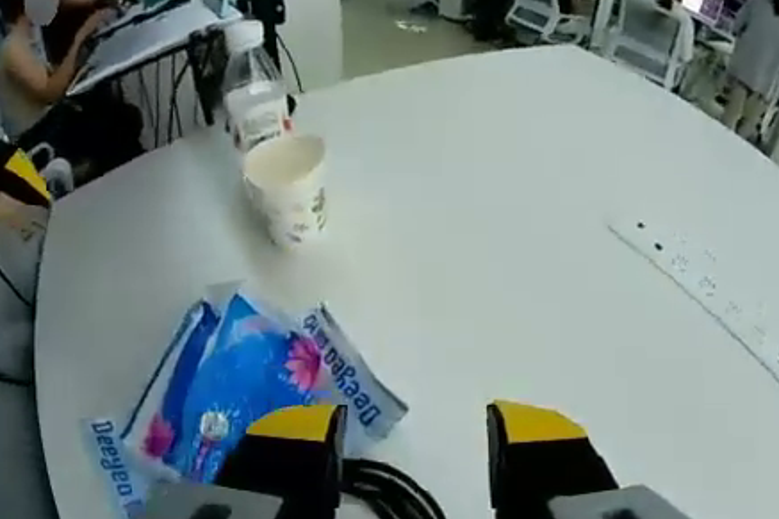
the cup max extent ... 9.7 centimetres.
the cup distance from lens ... 28.5 centimetres.
